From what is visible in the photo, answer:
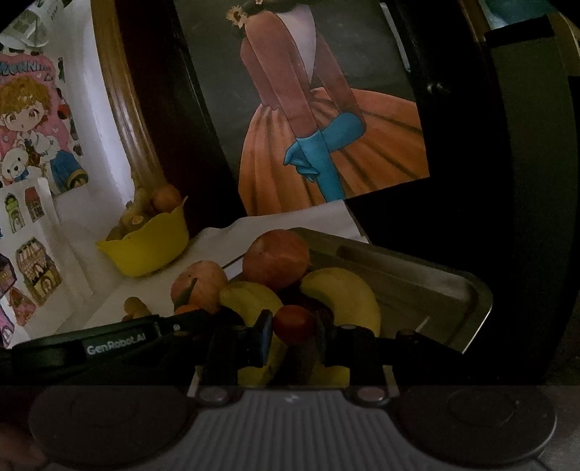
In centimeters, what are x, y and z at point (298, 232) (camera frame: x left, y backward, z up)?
(-0.8, -37.7, 2.7)

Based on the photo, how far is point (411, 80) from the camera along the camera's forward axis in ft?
2.083

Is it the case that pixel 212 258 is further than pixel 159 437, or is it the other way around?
pixel 212 258

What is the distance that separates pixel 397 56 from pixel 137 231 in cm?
82.5

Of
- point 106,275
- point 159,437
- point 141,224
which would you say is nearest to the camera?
point 159,437

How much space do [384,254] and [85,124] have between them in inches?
27.47

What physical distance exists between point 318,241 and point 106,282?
448 mm

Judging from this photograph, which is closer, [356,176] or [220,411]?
[220,411]

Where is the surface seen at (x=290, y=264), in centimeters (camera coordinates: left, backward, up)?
(0.2, -26.1, -1.3)

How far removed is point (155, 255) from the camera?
44.9 centimetres

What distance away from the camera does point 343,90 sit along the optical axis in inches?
26.09

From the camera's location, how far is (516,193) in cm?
49.4

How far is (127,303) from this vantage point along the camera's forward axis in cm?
33.5

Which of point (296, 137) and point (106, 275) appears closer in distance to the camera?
point (106, 275)

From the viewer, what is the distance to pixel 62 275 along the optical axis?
1.152 ft

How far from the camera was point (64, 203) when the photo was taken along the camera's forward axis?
385 millimetres

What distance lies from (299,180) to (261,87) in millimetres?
306

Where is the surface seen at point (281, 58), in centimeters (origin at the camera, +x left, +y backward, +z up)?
(3.1, -62.2, 55.0)

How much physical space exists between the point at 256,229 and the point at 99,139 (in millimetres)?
481

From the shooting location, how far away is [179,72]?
0.628 metres

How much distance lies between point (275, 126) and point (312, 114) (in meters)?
0.112

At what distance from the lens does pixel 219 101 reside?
0.677 m

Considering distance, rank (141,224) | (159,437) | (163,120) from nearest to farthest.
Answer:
(159,437) < (141,224) < (163,120)
